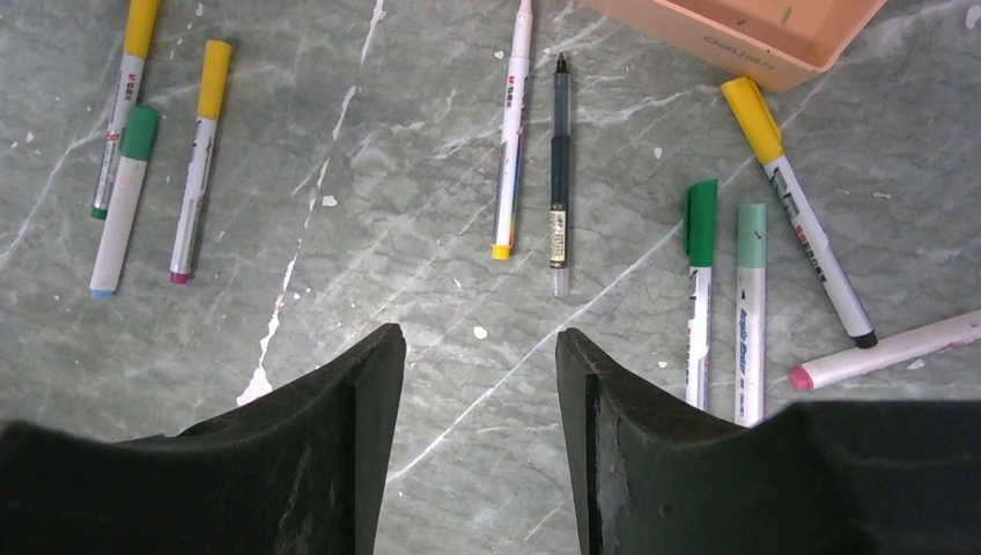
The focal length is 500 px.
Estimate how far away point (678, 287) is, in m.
0.25
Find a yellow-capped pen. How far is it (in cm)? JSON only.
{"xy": [215, 49], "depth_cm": 26.9}
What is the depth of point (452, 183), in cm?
26.7
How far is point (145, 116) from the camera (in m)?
0.29
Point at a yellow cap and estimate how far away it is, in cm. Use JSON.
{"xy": [740, 91], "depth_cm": 22.6}
